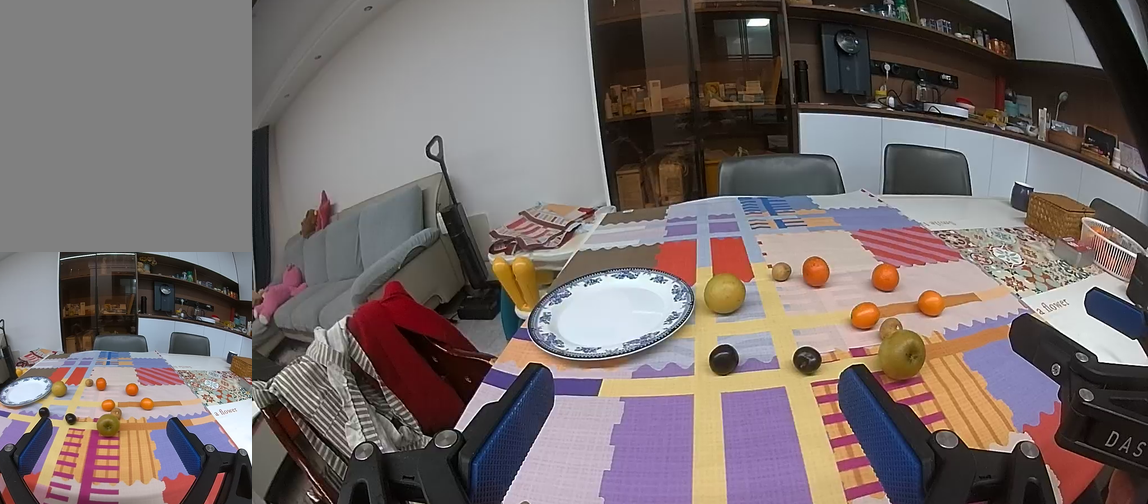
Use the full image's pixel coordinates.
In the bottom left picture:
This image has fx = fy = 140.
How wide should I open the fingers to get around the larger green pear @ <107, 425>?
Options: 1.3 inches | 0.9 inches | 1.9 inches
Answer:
1.9 inches
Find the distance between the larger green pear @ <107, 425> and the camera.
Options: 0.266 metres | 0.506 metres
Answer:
0.266 metres
